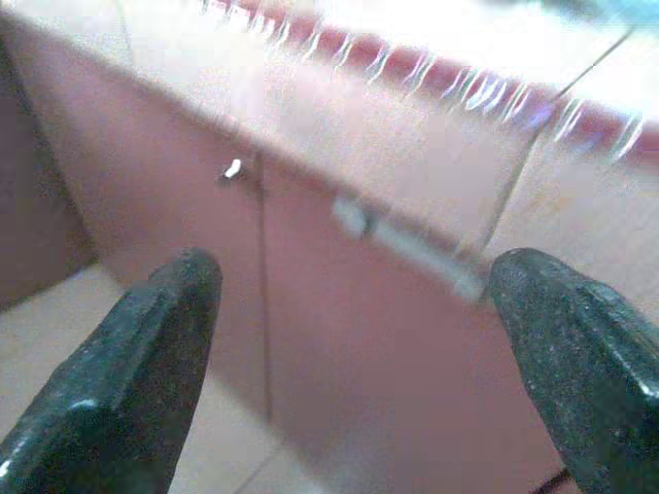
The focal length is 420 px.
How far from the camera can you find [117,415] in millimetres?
56

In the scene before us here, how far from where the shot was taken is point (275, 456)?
798 millimetres

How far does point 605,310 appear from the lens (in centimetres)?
6.7

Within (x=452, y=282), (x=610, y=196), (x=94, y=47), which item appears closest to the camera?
(x=610, y=196)

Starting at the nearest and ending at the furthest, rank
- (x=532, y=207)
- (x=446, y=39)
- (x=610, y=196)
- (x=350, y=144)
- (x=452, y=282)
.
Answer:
(x=610, y=196)
(x=532, y=207)
(x=446, y=39)
(x=350, y=144)
(x=452, y=282)

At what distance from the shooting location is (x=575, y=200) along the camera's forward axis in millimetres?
151

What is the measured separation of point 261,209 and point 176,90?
0.488 feet

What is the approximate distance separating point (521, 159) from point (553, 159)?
0.037 ft

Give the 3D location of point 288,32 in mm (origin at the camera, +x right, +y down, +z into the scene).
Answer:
(-21, -106, 208)

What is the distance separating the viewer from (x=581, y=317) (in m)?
0.068

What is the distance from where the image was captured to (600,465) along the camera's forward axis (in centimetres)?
6.5

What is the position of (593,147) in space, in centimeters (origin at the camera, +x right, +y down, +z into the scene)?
(9.1, -3.3, 14.2)

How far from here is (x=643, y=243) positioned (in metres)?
0.143

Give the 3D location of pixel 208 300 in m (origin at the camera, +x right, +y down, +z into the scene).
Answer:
(-0.026, 0.013, 0.089)

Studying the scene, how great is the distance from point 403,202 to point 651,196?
0.100 m

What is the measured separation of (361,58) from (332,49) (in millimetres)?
17

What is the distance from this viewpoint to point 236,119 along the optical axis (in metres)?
0.266

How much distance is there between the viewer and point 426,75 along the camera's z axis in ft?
0.566

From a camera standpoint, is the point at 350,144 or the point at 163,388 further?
the point at 350,144

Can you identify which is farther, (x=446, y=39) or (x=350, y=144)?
(x=350, y=144)

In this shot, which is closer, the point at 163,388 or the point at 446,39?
the point at 163,388

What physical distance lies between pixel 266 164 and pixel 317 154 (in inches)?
5.84

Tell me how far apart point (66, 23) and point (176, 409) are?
16.74 inches
